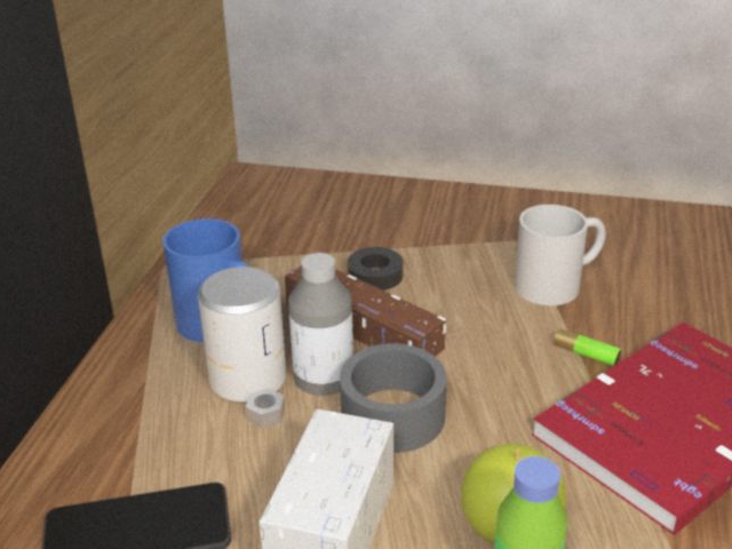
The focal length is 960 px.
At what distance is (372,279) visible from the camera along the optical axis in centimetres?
105.3

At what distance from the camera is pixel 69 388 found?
3.056 feet

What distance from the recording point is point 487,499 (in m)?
0.720

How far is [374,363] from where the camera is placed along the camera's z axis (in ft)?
2.942

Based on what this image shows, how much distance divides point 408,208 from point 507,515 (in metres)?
0.625

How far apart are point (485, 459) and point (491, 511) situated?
42 millimetres

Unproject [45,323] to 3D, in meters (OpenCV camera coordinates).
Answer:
(-0.448, 0.068, 1.346)

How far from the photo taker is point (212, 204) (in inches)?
48.66

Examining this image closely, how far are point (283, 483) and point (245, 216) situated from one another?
1.785 ft

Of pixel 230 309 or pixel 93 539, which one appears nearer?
pixel 93 539

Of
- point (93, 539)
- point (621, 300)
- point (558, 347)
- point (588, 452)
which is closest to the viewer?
point (93, 539)

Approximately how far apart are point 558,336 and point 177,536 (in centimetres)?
42.3

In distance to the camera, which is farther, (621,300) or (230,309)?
(621,300)

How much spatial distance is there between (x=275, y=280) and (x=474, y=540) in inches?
11.55

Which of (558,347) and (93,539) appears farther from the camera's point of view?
(558,347)

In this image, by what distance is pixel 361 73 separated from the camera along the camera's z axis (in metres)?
1.288

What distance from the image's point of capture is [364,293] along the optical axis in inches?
38.95

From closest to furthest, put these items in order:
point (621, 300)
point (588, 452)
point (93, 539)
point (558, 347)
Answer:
1. point (93, 539)
2. point (588, 452)
3. point (558, 347)
4. point (621, 300)

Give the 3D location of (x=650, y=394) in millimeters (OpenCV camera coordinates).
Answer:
(262, 110, 878)

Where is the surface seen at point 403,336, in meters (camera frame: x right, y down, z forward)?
(0.036, 0.061, 0.935)

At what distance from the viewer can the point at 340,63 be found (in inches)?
50.65

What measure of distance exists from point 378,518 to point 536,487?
0.624ft

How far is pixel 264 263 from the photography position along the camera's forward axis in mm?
1113
